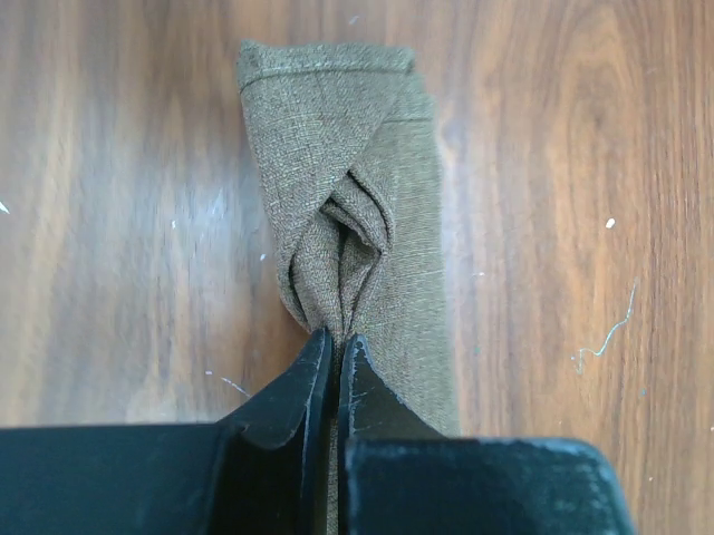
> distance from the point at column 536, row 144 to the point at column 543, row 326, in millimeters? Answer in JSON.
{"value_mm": 90}
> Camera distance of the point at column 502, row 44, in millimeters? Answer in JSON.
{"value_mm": 209}
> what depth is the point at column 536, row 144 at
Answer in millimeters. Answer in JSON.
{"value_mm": 213}
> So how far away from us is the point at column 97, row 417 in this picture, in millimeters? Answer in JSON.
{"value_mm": 168}
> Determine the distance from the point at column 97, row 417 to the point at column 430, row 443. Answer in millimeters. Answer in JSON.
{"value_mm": 178}
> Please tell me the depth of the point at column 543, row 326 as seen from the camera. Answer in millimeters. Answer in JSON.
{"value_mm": 214}
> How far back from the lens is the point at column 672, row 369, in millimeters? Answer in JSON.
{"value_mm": 233}
